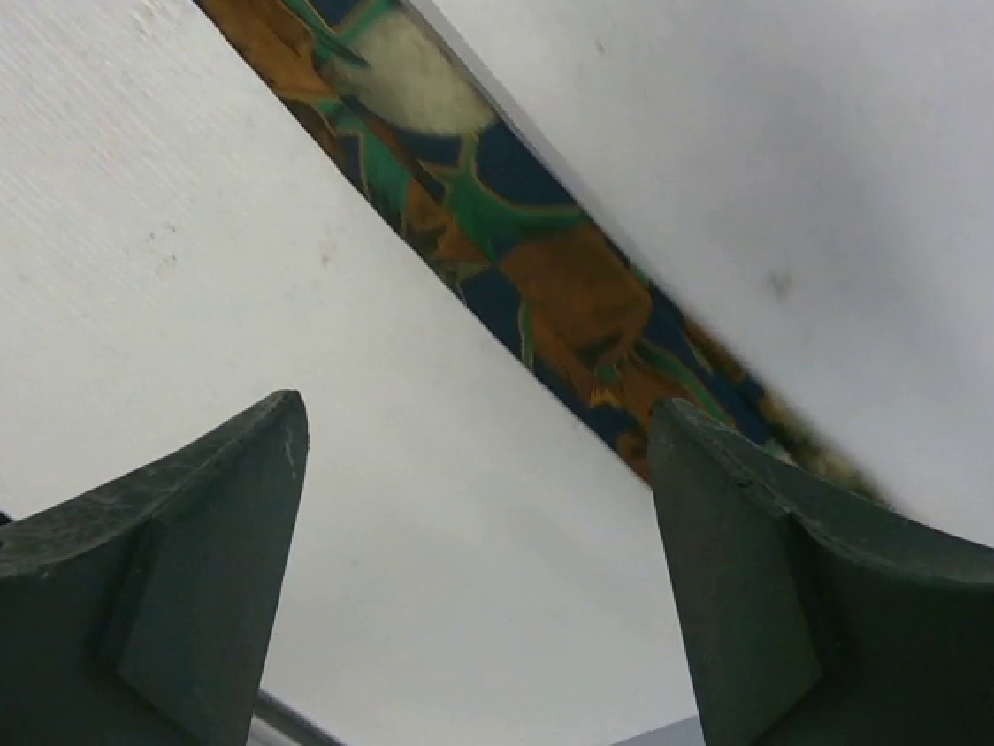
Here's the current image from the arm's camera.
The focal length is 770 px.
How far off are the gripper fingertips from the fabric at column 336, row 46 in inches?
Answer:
About 5 inches from the fabric.
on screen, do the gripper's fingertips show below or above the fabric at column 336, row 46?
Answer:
The gripper's fingertips appear below the fabric at column 336, row 46 in the photo.
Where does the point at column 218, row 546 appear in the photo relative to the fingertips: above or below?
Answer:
The point at column 218, row 546 appears below the fingertips in the photo.
